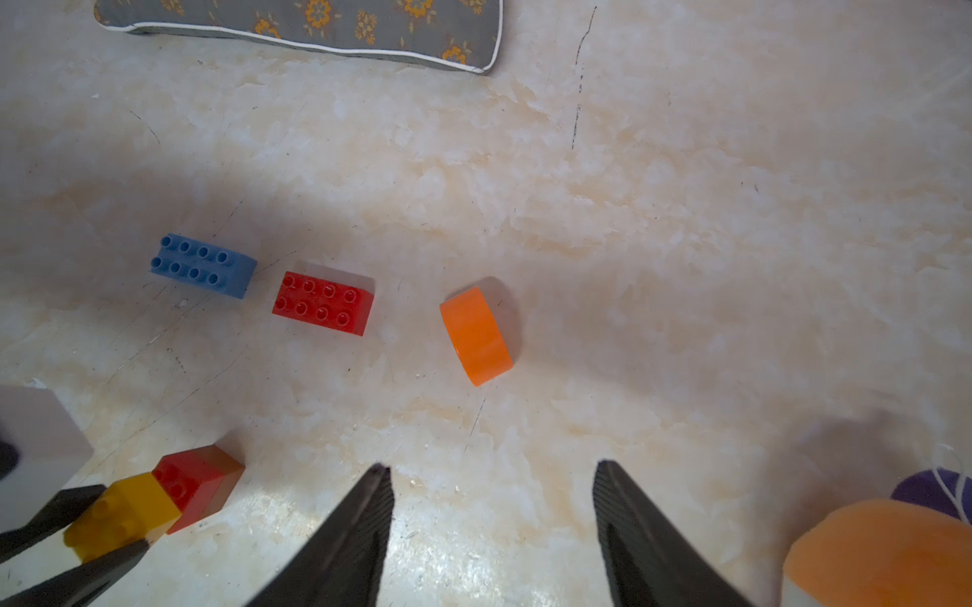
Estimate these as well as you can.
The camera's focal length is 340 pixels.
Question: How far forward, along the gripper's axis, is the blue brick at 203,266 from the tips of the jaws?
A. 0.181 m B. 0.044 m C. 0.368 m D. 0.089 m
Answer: A.

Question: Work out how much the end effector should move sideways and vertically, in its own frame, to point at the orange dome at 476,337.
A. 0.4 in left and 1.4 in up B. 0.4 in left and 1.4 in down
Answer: B.

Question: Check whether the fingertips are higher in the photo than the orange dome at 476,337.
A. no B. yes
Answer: A.

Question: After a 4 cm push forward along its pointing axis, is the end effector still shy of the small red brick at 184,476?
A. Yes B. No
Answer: A.

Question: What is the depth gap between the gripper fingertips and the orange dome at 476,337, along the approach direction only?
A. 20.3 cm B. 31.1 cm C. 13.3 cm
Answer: C.

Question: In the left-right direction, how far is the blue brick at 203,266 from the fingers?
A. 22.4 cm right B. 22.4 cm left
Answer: B.

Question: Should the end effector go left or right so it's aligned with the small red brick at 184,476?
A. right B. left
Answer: B.

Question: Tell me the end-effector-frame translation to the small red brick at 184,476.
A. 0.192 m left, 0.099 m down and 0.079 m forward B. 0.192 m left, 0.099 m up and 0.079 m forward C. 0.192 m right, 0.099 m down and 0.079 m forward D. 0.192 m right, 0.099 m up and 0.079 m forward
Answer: A.

